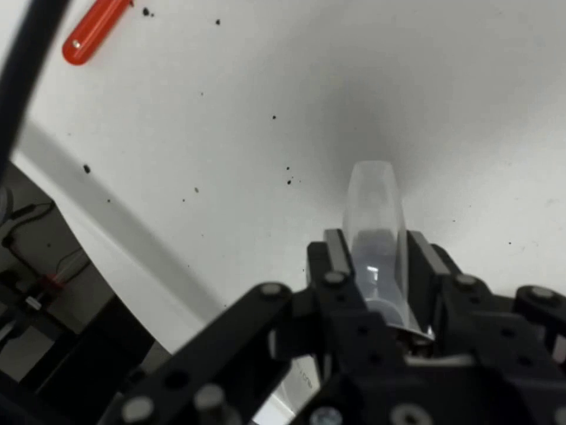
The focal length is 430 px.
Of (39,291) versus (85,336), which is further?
(85,336)

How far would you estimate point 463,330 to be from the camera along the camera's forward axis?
0.101 m

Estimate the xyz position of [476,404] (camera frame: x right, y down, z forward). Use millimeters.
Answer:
(38, 38, 85)

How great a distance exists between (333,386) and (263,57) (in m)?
0.233

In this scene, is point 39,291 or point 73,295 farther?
point 73,295

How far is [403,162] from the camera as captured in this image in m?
0.293

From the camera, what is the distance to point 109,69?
0.975ft

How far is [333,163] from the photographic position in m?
0.302

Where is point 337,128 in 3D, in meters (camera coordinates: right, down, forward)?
(0.037, -0.057, 0.291)

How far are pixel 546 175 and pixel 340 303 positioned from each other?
0.233m

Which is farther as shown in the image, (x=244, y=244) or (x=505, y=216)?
(x=244, y=244)

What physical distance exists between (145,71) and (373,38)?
5.98 inches

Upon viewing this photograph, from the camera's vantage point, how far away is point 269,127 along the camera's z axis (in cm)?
29.8

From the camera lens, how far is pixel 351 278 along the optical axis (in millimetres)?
129

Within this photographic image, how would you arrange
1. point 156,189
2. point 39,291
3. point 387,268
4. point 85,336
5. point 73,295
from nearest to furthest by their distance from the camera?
point 387,268
point 156,189
point 39,291
point 85,336
point 73,295

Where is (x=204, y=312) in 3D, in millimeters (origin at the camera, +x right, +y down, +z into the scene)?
(-66, 84, 366)

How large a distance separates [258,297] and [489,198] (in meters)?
0.232

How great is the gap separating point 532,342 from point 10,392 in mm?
396

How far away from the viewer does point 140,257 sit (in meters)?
0.346

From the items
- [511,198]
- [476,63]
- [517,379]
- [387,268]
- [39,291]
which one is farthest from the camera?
[39,291]

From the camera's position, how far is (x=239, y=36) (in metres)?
0.275

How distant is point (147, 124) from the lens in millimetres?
311

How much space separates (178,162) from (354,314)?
243 mm
